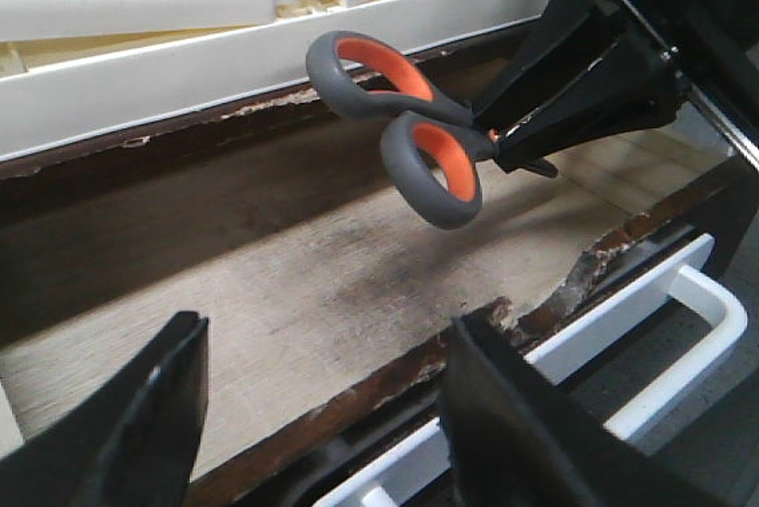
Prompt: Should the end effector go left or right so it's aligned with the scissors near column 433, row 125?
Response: right

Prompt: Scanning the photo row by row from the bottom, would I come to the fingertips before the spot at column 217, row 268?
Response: yes

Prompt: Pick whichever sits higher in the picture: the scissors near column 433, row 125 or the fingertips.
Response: the scissors near column 433, row 125

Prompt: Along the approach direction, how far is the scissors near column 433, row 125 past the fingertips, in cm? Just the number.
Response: 12.5

